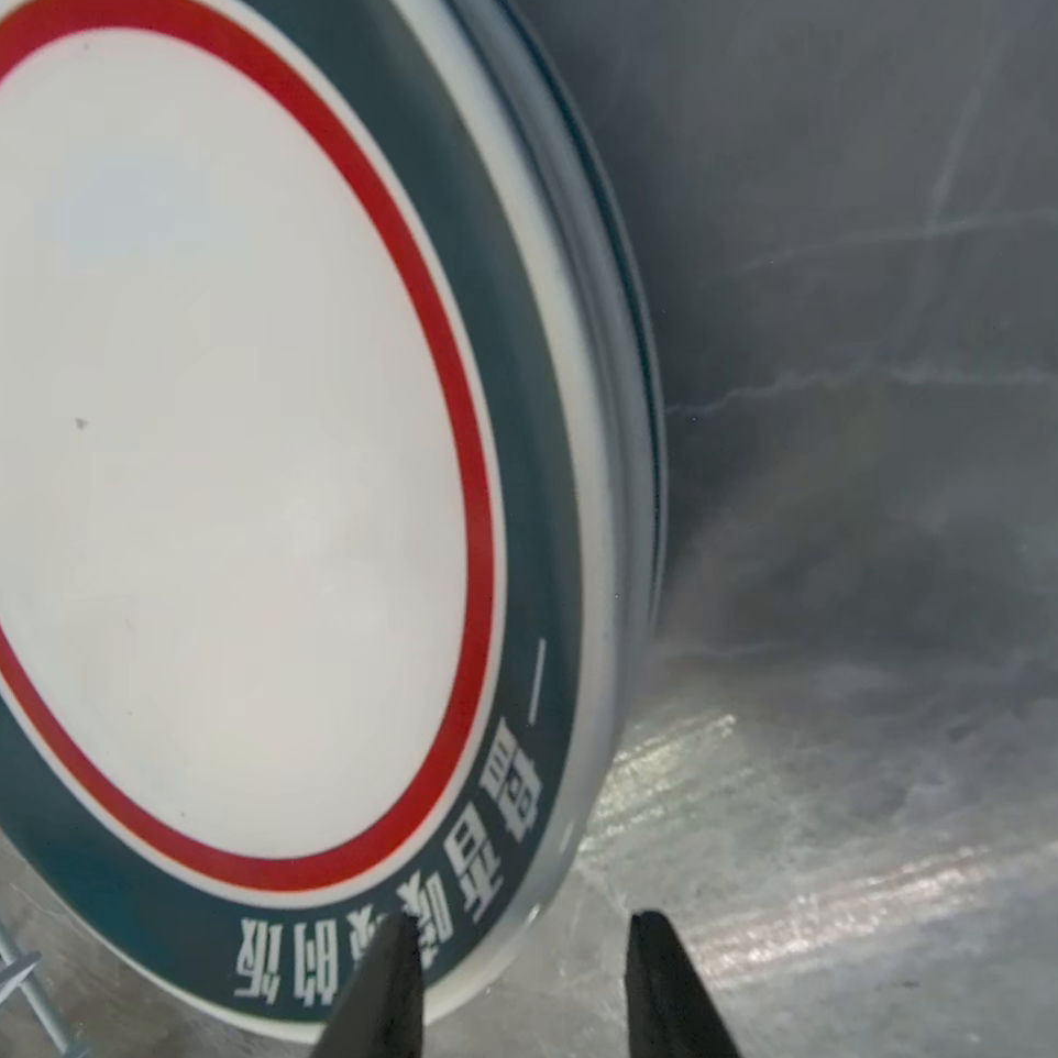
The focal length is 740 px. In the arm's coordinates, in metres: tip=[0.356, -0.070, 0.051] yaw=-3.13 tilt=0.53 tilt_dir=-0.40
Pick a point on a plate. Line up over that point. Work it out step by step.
Plate: pixel (206, 344)
Where the gripper would land: (544, 927)
Gap right in the picture ≈ -0.067 m
Gap up in the picture ≈ 0.069 m
Picture right, in the arm's axes = (cos(yaw), sin(yaw)) = (cos(-3.13), sin(-3.13)) = (-1.000, -0.012)
Picture up, in the arm's axes = (-sin(yaw), cos(yaw)) = (0.012, -1.000)
Move = gap right · picture right + gap up · picture up = -0.067 · (-1.000, -0.012) + 0.069 · (0.012, -1.000) = (0.068, -0.068) m
New position = tip + move = (0.356, -0.070) + (0.068, -0.068) = (0.424, -0.138) m
Length of the move = √(0.068² + (-0.068)²) = 0.096 m
Lined up before the move (within 0.02 m)? 0.096 ≥ 0.02, so no
